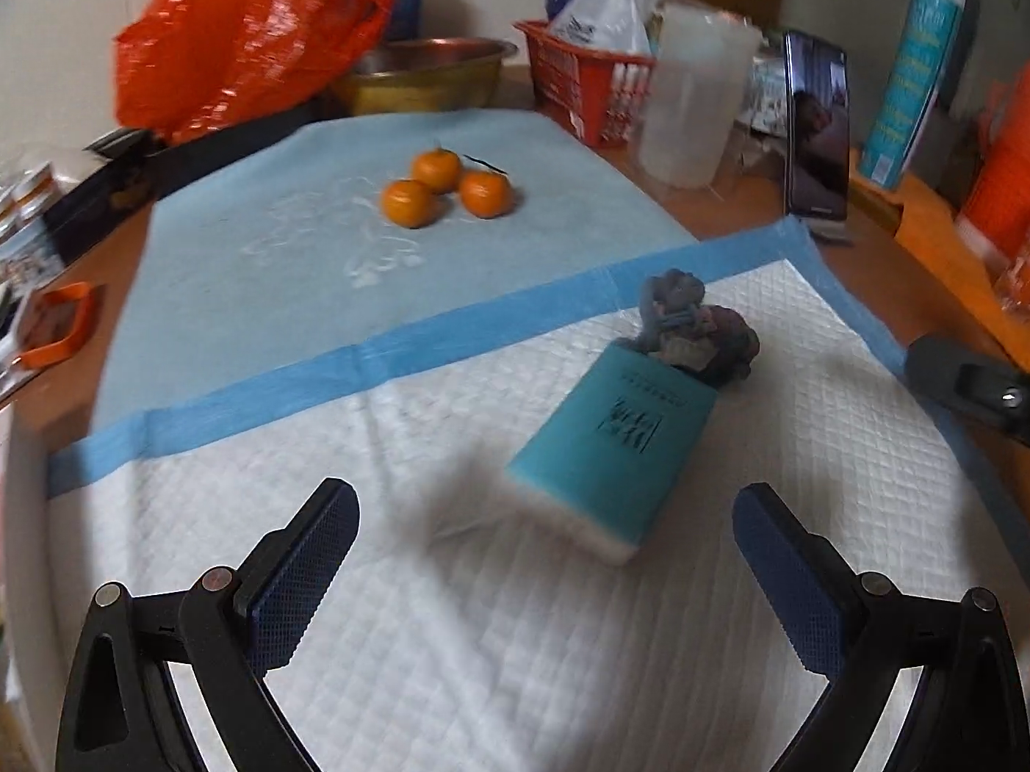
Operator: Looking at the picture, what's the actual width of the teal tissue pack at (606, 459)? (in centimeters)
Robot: 5 centimeters
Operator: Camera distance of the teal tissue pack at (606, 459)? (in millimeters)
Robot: 144 millimeters
